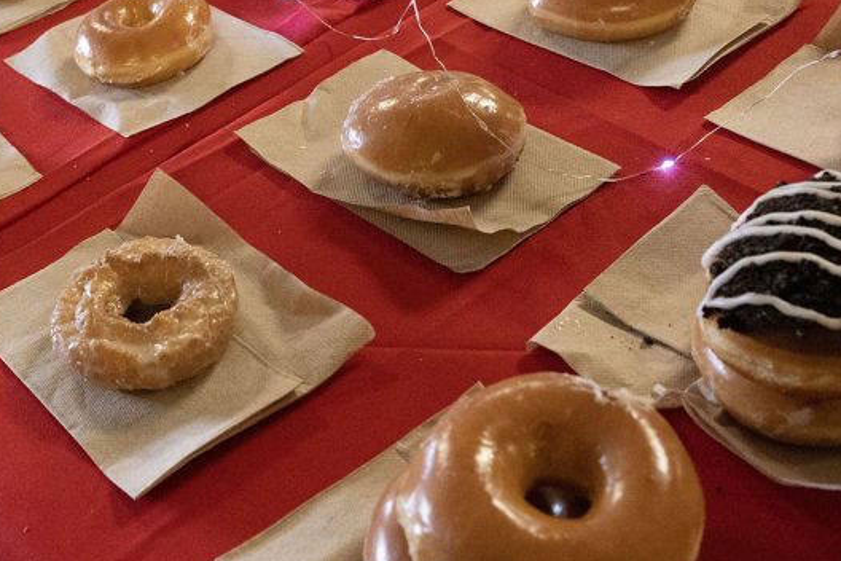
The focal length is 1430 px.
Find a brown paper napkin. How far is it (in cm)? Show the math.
Pixel: (193, 407)
Endpoints: (8, 364), (373, 329)
Size in pixels = √((373 - 8)² + (364 - 329)²) = 367 px
Real size ≈ 16.1 cm
Depth = focal length × real size / size in pixels = 1430 × 16.1 / 367 = 62.7 cm
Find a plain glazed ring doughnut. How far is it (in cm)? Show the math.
Pixel: (553, 507)
Endpoints: (398, 494), (703, 518)
Size in pixels = √((703 - 398)² + (518 - 494)²) = 306 px
Real size ≈ 10.6 cm
Depth = focal length × real size / size in pixels = 1430 × 10.6 / 306 = 49.5 cm
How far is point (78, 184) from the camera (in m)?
0.75
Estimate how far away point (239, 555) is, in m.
0.55
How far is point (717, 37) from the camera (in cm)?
74.8
